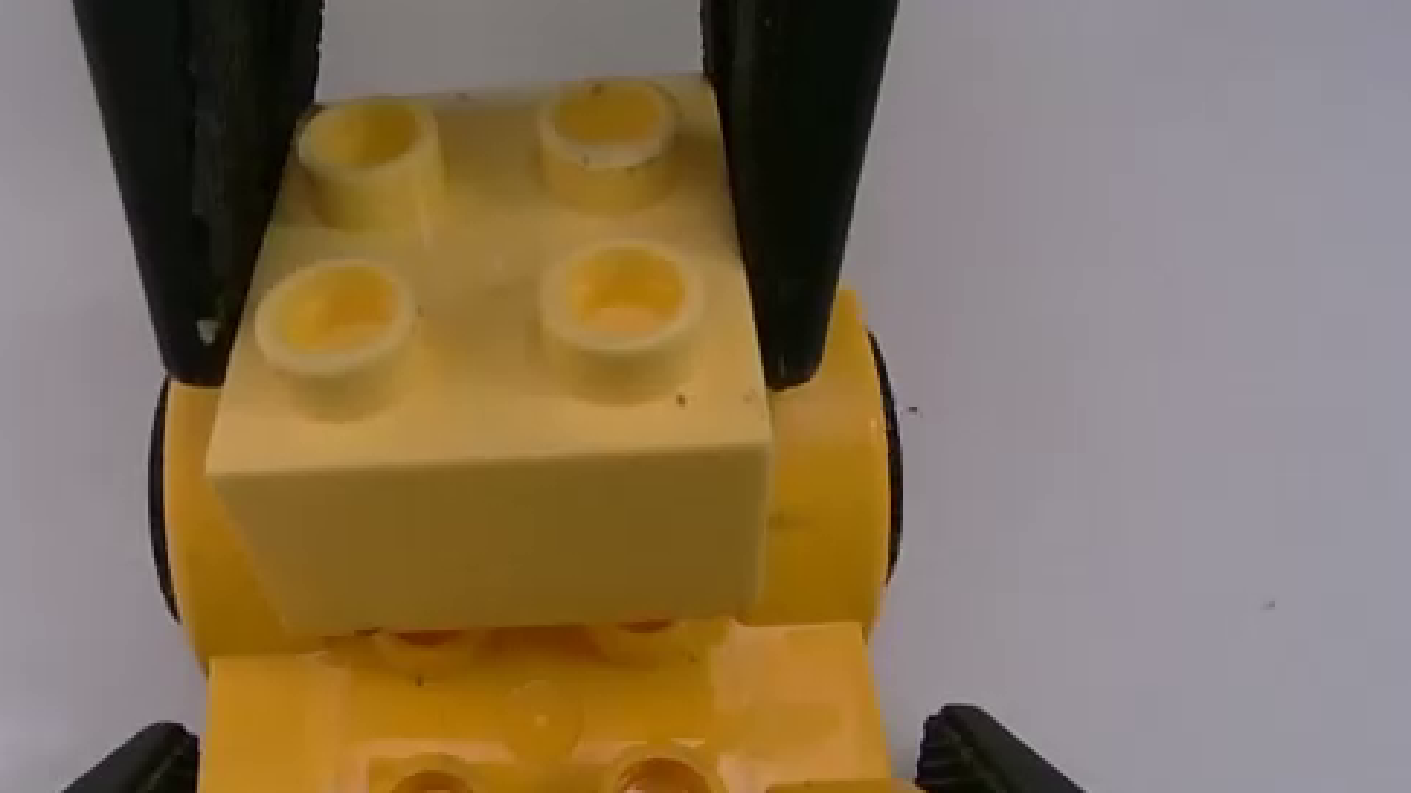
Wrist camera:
Input: Would the pale yellow two-by-two brick at pixel column 495, row 530 make it through a 7 cm-wide passage? Yes or no?
Output: yes
